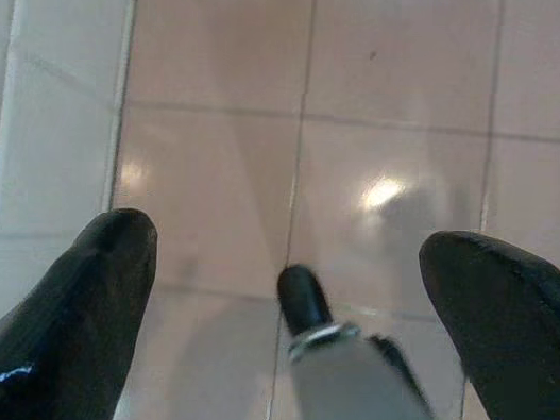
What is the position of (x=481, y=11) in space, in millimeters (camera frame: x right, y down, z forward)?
(311, -307, 676)

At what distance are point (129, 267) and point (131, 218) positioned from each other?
1.5 centimetres

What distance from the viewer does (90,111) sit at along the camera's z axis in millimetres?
605

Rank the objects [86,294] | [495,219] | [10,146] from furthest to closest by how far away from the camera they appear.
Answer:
[495,219]
[10,146]
[86,294]

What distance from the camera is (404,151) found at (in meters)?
0.677

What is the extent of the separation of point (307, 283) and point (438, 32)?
1.432 feet

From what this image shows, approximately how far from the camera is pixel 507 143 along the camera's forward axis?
670 mm

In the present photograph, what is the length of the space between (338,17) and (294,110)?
0.161 metres

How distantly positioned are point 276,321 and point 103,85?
0.445m

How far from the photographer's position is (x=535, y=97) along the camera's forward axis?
67.0 centimetres

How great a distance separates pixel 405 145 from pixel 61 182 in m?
0.495

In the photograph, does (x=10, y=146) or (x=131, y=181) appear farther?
(x=131, y=181)

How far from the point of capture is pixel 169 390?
68.4cm

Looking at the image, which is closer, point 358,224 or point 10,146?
point 10,146

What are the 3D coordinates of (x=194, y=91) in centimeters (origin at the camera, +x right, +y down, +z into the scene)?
(-13.7, -18.9, 69.4)

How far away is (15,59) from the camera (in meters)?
0.438

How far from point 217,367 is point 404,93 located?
521 millimetres

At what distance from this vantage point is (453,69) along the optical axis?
0.676m

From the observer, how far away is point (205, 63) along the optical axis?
2.278 ft

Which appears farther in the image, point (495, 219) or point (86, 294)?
point (495, 219)

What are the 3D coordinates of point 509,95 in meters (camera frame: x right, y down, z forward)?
(0.352, -0.176, 0.672)

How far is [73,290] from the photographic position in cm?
6.6

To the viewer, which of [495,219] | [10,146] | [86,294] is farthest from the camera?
[495,219]
